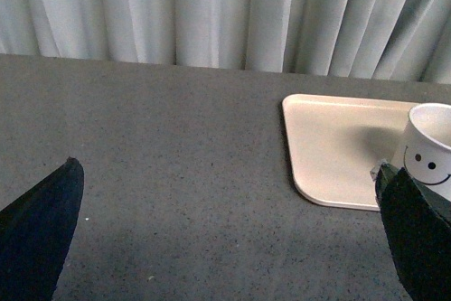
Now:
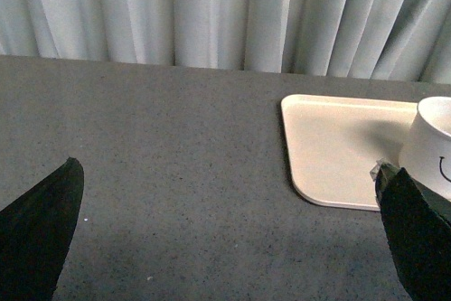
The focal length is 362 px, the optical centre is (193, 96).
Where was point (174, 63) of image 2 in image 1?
[176, 63]
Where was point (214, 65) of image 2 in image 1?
[215, 64]
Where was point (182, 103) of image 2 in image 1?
[183, 102]
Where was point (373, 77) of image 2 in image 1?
[375, 77]
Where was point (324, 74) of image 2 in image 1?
[325, 74]
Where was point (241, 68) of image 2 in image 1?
[242, 67]
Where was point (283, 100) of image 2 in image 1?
[284, 100]
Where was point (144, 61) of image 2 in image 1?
[145, 60]
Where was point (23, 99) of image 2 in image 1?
[24, 98]
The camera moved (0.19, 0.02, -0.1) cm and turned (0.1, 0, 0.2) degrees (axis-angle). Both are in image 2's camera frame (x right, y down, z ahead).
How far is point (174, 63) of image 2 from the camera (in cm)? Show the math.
Same point in image 1: (176, 63)
Lens distortion: small
With the camera's turn undone = (176, 63) rotated by (-0.1, 0, -0.2) degrees = (176, 64)
Parallax in x = 176 - 174 = 2 px, too small to triangulate
Estimated depth: about 72.1 cm
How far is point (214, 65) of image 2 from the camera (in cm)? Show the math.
Same point in image 1: (215, 64)
Lens distortion: small
With the camera's turn undone = (215, 64) rotated by (-0.1, 0, -0.2) degrees = (215, 65)
Parallax in x = 215 - 214 = 1 px, too small to triangulate
Estimated depth: about 70.1 cm
